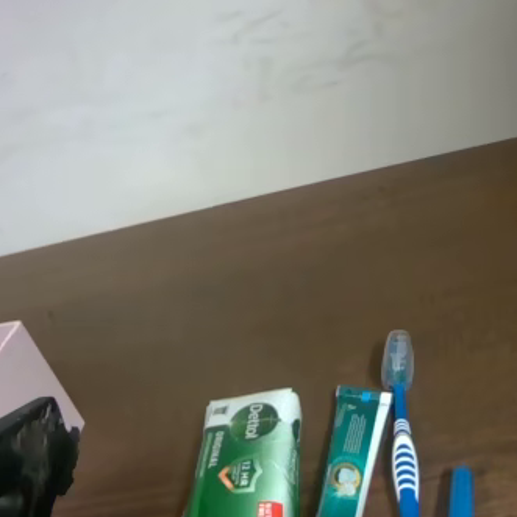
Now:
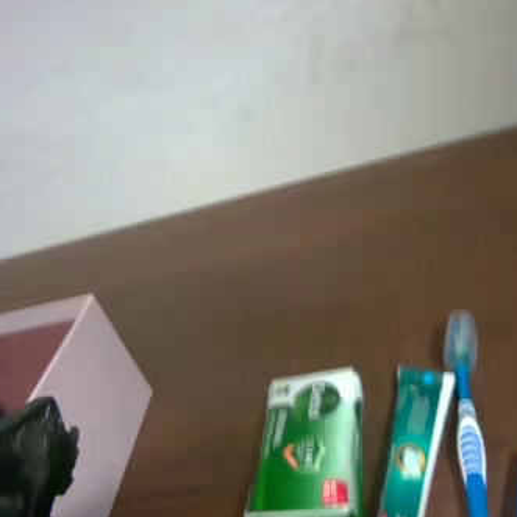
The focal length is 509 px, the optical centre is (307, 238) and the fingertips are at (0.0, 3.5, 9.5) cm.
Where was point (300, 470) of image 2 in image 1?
[235, 492]
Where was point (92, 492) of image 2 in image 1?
out of view
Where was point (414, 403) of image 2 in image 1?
[351, 423]
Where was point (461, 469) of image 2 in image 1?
[395, 487]
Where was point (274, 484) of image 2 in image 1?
[208, 507]
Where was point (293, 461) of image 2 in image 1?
[229, 483]
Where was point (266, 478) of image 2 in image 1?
[200, 501]
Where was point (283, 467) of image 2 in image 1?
[218, 490]
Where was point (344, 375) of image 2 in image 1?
[283, 396]
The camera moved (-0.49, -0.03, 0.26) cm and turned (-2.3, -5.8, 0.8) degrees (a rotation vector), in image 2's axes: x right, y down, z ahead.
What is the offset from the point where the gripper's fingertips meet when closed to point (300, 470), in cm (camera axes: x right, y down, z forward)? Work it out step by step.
Same point in image 1: (235, 492)
Lens distortion: small
Corrected for the turn = (235, 492) rotated by (2.3, 5.8, -0.8) degrees = (291, 465)
Disparity in x = 291 - 300 = -9 px, too small to triangulate
Depth by eye ≈ 24.5 cm
Right of the camera = (x - centre x) * depth / focal length = (300 - 307) * 24.5 / 509 = -0.3 cm
Down from the camera = (y - centre y) * depth / focal length = (470 - 238) * 24.5 / 509 = 11.2 cm
From the fingertips = (right, down, depth) - fingertips = (-0.3, 11.2, 24.5) - (0.0, 3.5, 9.5) = (-0.3, 7.7, 15.0) cm
Between the fingers? no
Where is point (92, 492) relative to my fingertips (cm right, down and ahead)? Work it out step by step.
Same point in image 1: out of view, so can't triangulate
Depth by eye ≈ 28.2 cm
Right of the camera ≈ -12.1 cm
Down from the camera ≈ 14.3 cm
From the fingertips = (right, down, depth) - fingertips = (-12.1, 14.3, 28.2) - (0.0, 3.5, 9.5) = (-12.1, 10.8, 18.7) cm
Between the fingers? no
